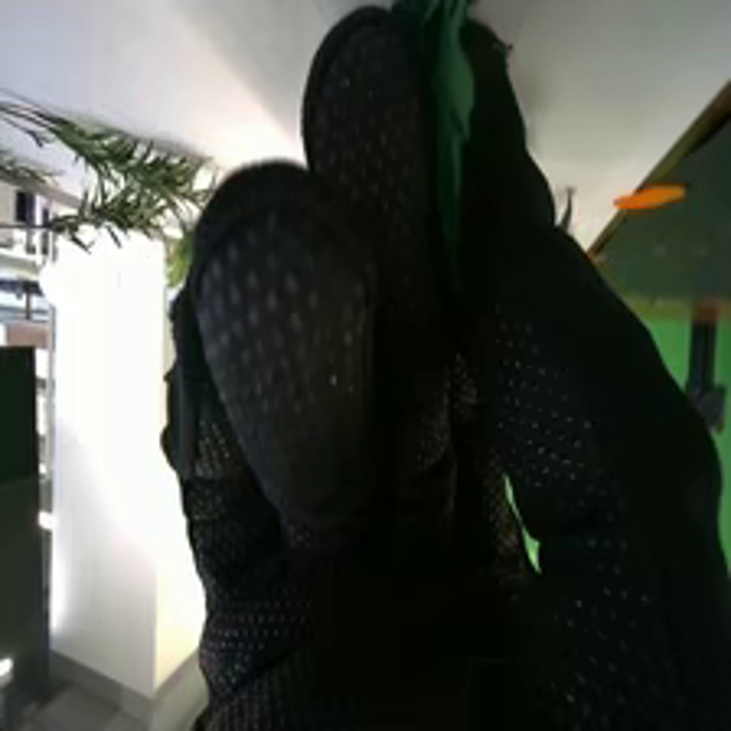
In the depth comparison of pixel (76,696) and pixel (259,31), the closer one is pixel (259,31).
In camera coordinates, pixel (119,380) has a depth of 2.77 metres.
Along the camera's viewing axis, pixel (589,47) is 0.08 metres out.
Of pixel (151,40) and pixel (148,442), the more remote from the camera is pixel (148,442).
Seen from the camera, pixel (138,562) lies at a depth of 2.74 metres.
